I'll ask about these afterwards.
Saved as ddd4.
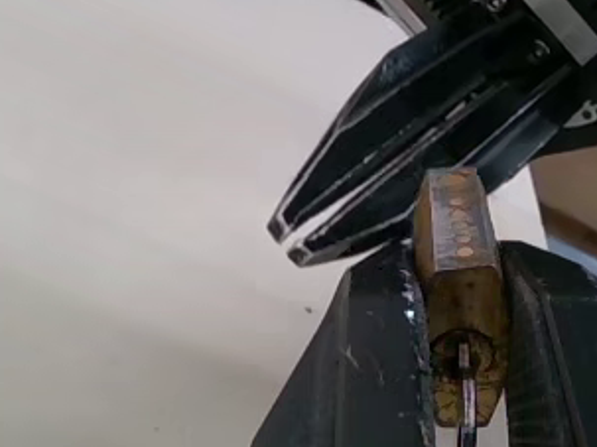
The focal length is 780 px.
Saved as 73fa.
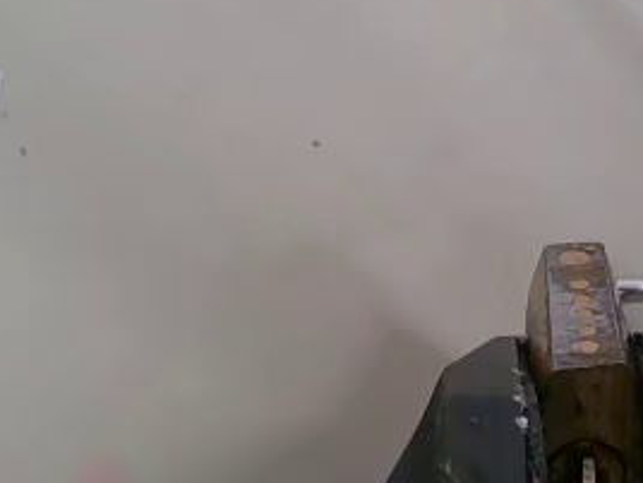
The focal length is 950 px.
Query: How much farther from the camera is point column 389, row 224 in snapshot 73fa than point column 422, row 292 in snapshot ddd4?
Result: 32 mm.
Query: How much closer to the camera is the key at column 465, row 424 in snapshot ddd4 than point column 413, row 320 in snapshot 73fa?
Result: 26 mm.
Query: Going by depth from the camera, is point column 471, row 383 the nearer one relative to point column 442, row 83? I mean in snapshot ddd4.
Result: Yep.
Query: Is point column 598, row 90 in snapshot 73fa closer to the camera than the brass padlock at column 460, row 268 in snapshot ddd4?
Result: Nope.
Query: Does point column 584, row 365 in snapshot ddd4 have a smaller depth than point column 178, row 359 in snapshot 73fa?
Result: Yep.
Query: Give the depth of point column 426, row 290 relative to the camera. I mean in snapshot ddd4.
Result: 92 mm.
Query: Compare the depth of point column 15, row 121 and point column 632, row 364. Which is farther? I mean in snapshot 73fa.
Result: Point column 15, row 121.
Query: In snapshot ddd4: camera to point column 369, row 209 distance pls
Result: 132 mm.
